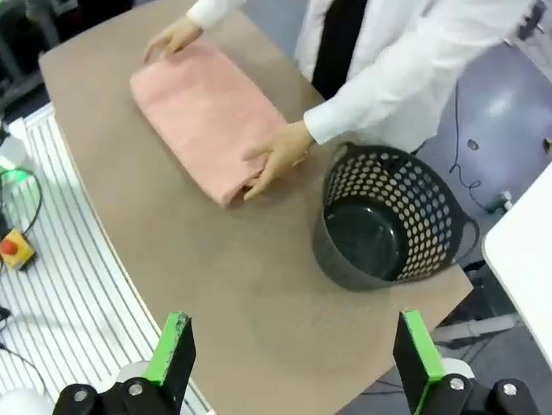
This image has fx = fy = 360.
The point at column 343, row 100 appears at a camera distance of 24.4 inches.
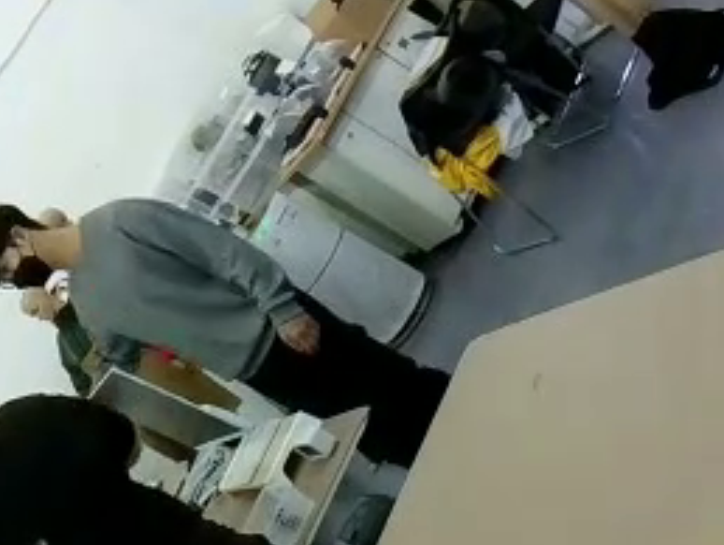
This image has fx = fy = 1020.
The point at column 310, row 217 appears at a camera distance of 170.3 inches.
